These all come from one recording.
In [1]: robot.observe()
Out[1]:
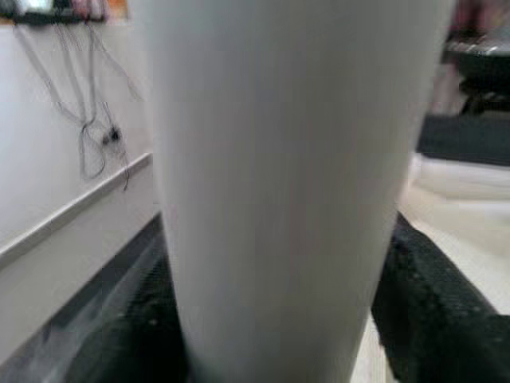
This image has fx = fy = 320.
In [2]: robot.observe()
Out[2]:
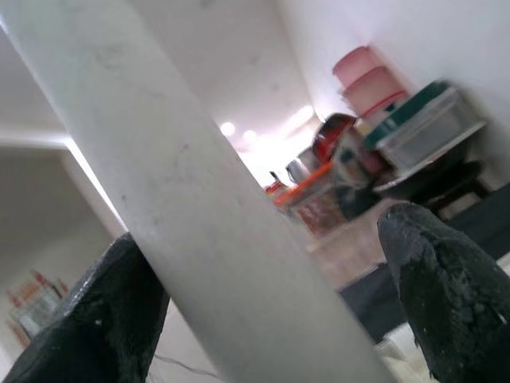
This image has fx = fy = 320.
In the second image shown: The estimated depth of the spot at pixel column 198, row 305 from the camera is seven centimetres.
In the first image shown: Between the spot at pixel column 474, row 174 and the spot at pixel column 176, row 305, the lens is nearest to the spot at pixel column 176, row 305.
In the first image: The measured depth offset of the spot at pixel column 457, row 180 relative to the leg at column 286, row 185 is twenty-six centimetres.
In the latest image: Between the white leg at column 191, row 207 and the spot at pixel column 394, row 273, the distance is six centimetres.
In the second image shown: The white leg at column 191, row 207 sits six centimetres from the camera.
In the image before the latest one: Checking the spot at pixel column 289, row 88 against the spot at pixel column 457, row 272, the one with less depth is the spot at pixel column 289, row 88.
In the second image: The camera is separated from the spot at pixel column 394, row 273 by nine centimetres.
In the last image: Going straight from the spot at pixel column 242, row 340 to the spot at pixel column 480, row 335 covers four centimetres.
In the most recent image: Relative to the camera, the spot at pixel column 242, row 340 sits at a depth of six centimetres.
